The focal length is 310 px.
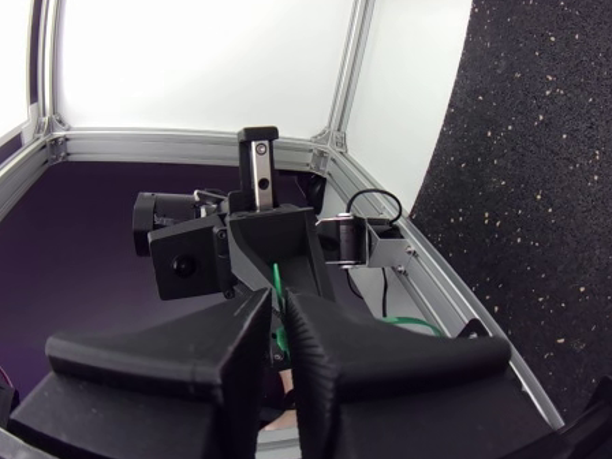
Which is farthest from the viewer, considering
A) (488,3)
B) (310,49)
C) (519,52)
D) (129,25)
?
(310,49)

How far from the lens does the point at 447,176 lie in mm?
428

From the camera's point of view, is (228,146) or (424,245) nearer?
(424,245)

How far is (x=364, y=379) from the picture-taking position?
40 mm

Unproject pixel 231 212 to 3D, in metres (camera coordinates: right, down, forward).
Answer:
(-0.043, -0.010, 0.176)

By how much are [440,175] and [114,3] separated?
763mm

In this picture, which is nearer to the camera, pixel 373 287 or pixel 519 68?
pixel 519 68

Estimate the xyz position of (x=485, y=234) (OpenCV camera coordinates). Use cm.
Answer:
(23.8, 0.9, 36.2)

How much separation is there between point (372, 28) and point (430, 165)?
406 millimetres

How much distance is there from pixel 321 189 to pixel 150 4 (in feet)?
2.17

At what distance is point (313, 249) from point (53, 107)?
77.4cm

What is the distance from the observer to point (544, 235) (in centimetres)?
27.4

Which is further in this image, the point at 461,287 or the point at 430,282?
the point at 430,282

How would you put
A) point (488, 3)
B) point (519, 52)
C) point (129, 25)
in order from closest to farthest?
1. point (519, 52)
2. point (488, 3)
3. point (129, 25)

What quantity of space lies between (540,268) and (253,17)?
723 millimetres

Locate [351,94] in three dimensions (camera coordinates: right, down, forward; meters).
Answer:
(0.119, -0.335, 0.722)

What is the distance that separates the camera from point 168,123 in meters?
0.68

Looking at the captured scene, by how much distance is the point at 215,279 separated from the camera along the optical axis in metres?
0.20

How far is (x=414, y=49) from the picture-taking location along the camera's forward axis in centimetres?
48.6

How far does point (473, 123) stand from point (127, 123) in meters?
0.73

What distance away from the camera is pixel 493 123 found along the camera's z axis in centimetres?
33.5

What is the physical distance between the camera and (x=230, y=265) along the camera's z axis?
189 mm

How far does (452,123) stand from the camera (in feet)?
1.34
